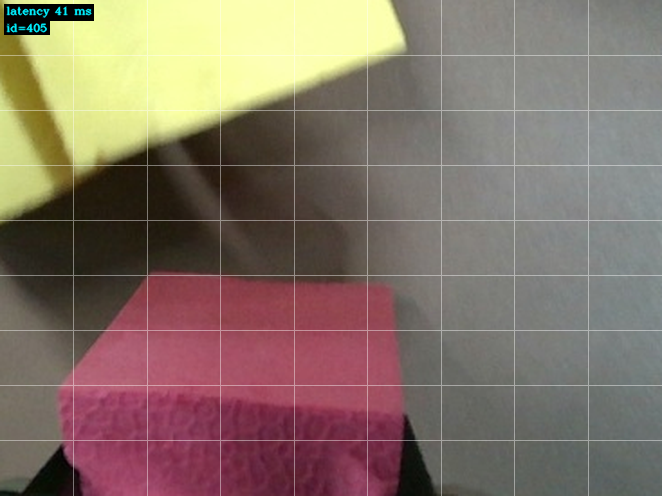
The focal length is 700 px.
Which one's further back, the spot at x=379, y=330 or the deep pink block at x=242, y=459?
The spot at x=379, y=330 is farther.
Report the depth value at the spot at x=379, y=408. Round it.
Estimated at 12 centimeters.
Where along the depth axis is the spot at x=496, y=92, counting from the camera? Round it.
17 centimeters or so.
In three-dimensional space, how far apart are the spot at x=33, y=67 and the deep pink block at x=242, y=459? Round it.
approx 8 centimeters
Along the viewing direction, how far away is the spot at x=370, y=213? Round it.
19 centimeters.
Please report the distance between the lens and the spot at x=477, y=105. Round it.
18 centimeters from the camera.
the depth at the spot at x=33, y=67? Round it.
13 centimeters or so.
